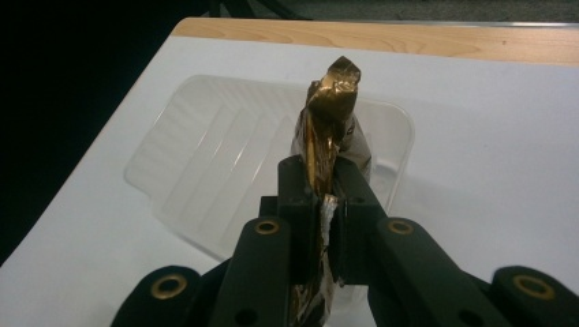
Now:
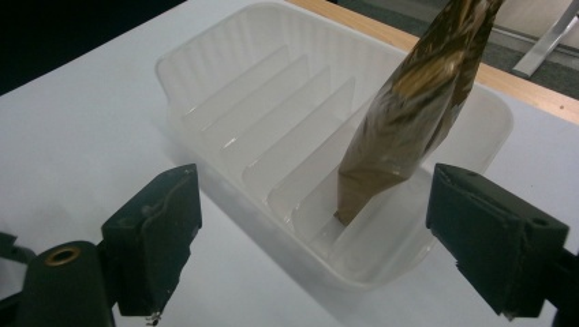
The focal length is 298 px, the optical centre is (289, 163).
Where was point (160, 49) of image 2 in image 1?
[135, 133]
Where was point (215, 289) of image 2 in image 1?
out of view
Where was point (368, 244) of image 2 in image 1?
hidden
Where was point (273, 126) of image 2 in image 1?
[239, 182]
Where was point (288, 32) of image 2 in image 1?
[220, 92]
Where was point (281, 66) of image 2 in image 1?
[228, 122]
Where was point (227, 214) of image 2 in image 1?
hidden
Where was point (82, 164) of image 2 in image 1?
[111, 263]
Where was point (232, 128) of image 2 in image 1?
[205, 200]
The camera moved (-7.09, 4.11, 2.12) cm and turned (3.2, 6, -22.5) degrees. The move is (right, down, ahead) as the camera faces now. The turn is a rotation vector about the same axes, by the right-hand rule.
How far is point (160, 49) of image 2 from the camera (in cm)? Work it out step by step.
Match in image 1: (135, 133)
Lens distortion: small
With the camera's turn undone = (135, 133) rotated by (-3.2, -6, 22.5) degrees = (117, 82)
Parallax in x = 117 - 160 = -43 px
Pixels from centre = 117 - 289 = -172 px
Depth = (focal length * move right - pixels from centre * move ahead) / parallax = (298 * (-7.09) - (-172) * 2.12) / (-43) = (-2112.82 - (-364.64)) / (-43) = -1748.18 / (-43) = 40.7 cm
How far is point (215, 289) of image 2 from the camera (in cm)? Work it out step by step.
Match in image 1: out of view, so can't triangulate
Depth: about 22.4 cm
